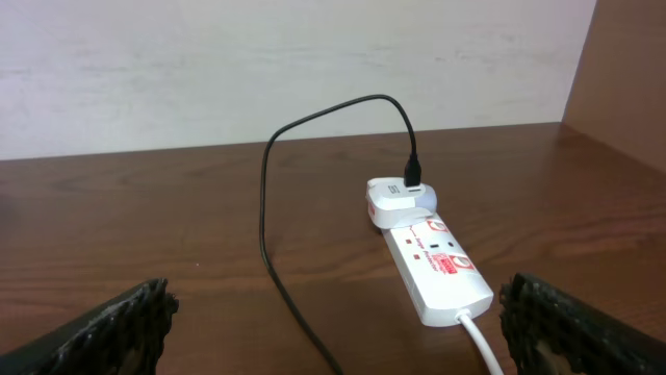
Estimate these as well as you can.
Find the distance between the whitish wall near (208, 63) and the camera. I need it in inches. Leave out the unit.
21.0
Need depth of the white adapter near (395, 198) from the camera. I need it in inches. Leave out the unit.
13.6
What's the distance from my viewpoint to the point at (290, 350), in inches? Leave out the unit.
10.3
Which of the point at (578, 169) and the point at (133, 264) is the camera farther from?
point at (578, 169)
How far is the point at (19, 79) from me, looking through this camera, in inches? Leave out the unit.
20.0
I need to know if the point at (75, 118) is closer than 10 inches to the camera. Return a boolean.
false
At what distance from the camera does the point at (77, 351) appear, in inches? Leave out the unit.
2.5
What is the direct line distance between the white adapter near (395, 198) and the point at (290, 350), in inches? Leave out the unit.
6.8
